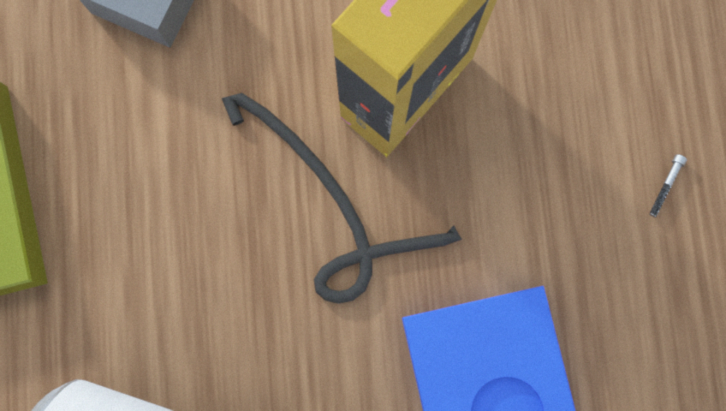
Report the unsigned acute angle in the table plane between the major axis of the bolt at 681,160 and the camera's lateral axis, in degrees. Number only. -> 62
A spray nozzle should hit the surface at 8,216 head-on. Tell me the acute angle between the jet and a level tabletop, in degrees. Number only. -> 90
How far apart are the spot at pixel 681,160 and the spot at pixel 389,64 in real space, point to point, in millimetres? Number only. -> 143
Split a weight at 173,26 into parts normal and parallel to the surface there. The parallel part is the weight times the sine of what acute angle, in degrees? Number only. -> 90
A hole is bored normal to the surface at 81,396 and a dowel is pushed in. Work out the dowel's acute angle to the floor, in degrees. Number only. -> 21
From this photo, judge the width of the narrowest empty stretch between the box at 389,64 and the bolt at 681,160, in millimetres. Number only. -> 82
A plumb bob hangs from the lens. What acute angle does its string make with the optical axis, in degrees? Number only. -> 8
